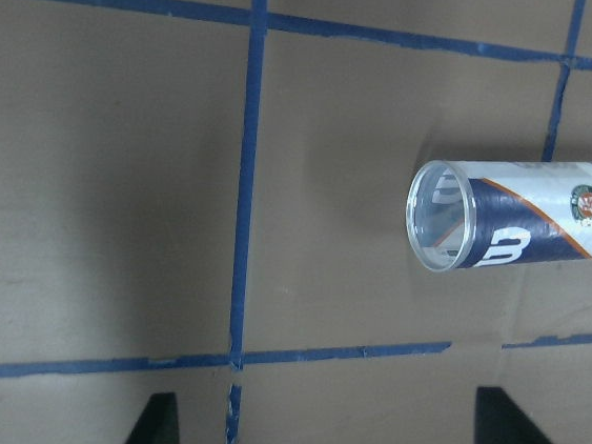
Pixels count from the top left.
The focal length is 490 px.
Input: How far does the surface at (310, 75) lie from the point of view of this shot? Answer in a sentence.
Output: From the viewpoint of this photo, the surface at (310, 75) is 33.0 centimeters away.
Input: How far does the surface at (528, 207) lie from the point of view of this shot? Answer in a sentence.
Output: From the viewpoint of this photo, the surface at (528, 207) is 31.6 centimeters away.
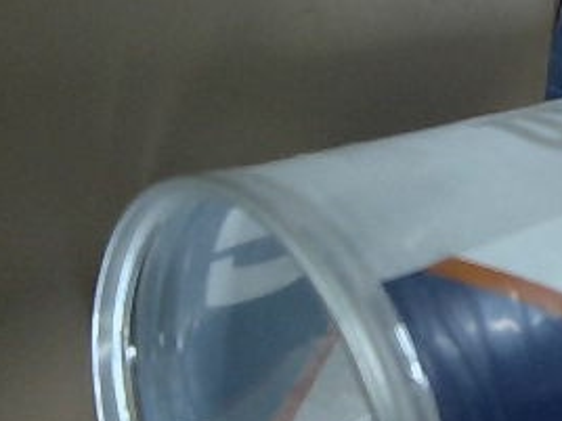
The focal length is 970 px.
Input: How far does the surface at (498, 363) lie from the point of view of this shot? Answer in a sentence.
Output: From the viewpoint of this photo, the surface at (498, 363) is 12.5 centimeters away.
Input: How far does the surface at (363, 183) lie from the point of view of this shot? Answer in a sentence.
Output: From the viewpoint of this photo, the surface at (363, 183) is 13.4 centimeters away.
